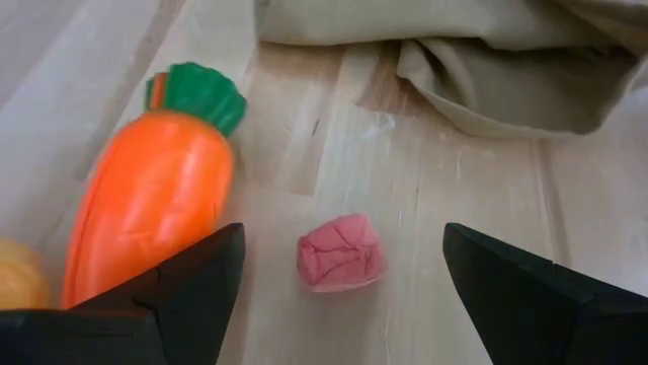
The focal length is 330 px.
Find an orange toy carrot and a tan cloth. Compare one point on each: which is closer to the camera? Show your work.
Orange toy carrot: at (154, 202), depth ≈ 8.9 cm
Tan cloth: at (500, 65), depth ≈ 15.7 cm
Depths: 8.9 < 15.7
Answer: orange toy carrot
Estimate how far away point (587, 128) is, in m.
0.12
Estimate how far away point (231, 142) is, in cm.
13.7
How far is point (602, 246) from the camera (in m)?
0.13
